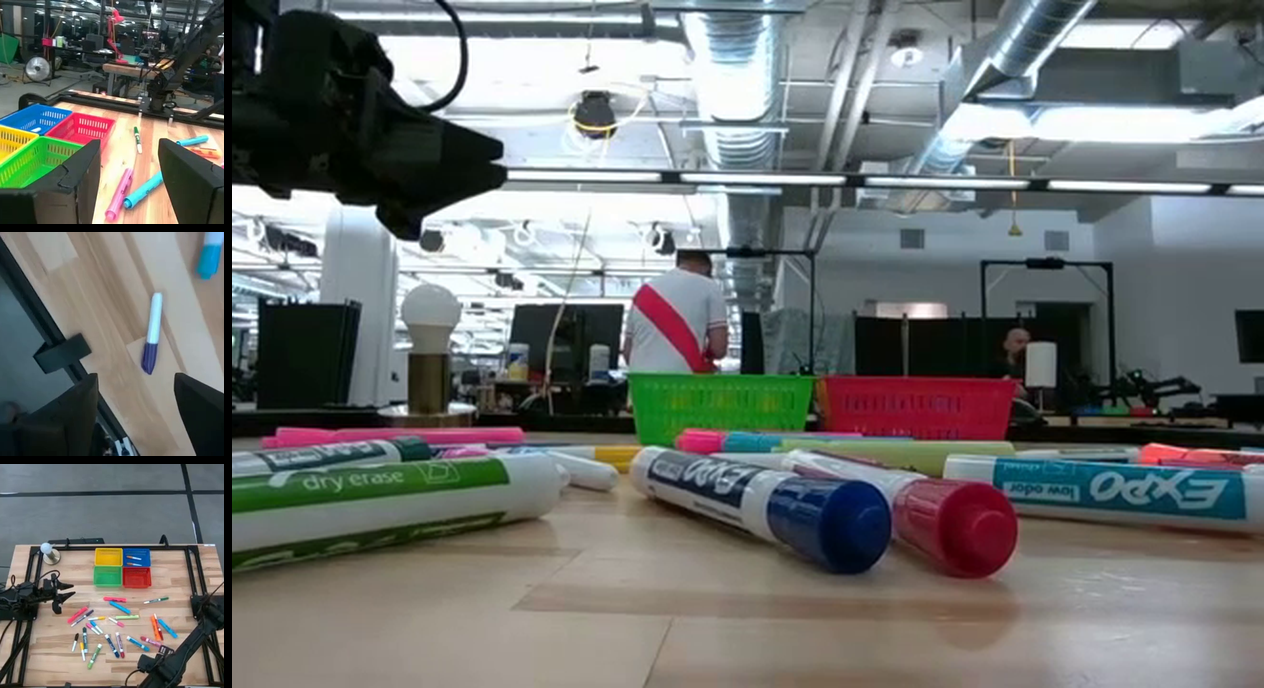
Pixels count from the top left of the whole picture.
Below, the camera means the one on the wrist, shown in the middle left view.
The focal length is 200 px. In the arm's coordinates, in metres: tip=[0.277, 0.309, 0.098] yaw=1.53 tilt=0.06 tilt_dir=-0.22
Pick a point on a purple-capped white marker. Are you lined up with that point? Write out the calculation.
Purple-capped white marker: pixel (150, 334)
Where the gripper would land: (128, 319)
Offset right in the image ≈ 0.023 m
Offset up in the image ≈ -0.013 m
Image right, in the arm's axes = (cos(yaw), sin(yaw)) = (cos(1.53), sin(1.53)) = (0.041, 0.999)
Image up, in the arm's axes = (-sin(yaw), cos(yaw)) = (-0.999, 0.041)
Move = offset right × image right + offset up × image up = 0.023 × (0.041, 0.999) + (-0.013) × (-0.999, 0.041) = (0.014, 0.022) m
New position = tip + move = (0.277, 0.309) + (0.014, 0.022) = (0.291, 0.331) m
Distance to move = √(0.014² + 0.022²) = 0.026 m
Lined up (within 0.02 m)? 0.026 ≥ 0.02, so no
